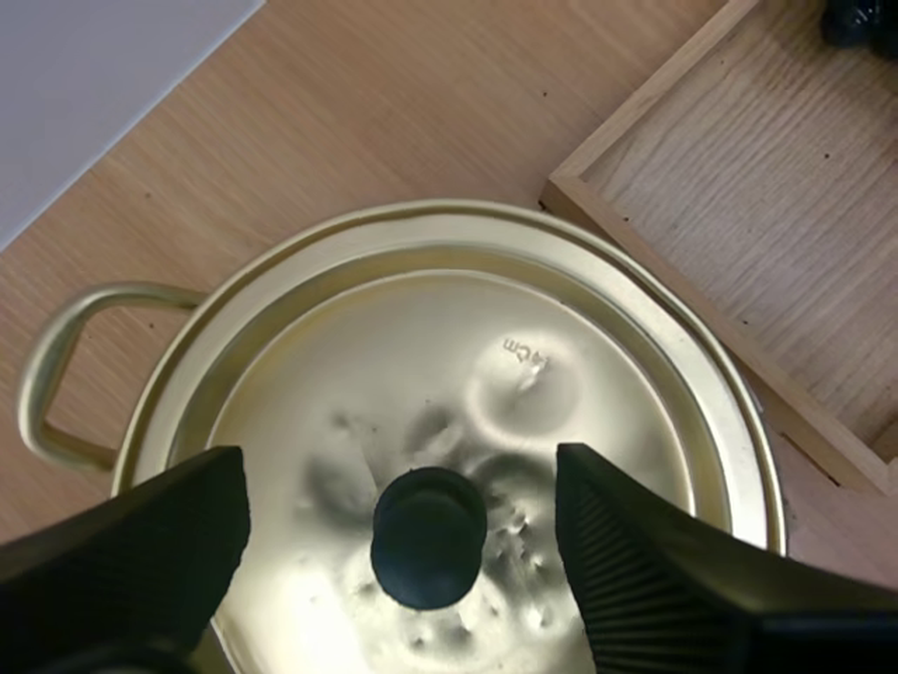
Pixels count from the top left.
Question: Looking at the picture, what's the actual width of the black knob at (428, 518) (millimeters)? No need to be exact.
Answer: 24

Question: Please, the length of the black knob at (428, 518) (millimeters)? No need to be exact.
Answer: 34

Question: Distance of the black knob at (428, 518) from the lens (millimeters)? No need to be exact.
Answer: 112

